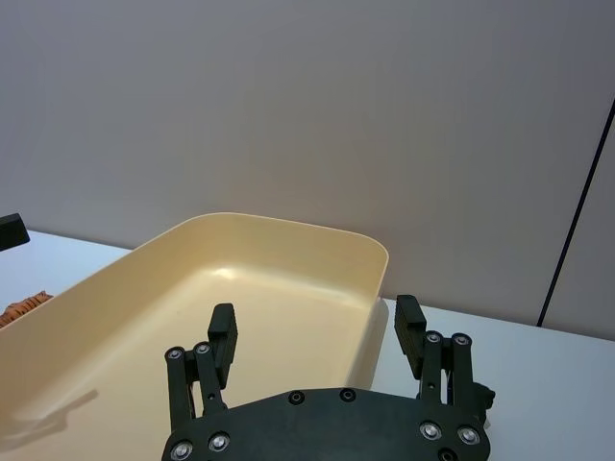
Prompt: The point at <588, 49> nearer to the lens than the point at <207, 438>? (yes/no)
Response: No

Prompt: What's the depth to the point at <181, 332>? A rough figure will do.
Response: 15 in

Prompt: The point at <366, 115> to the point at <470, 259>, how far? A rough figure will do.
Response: 7 in

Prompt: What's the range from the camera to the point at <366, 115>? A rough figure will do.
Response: 15 in

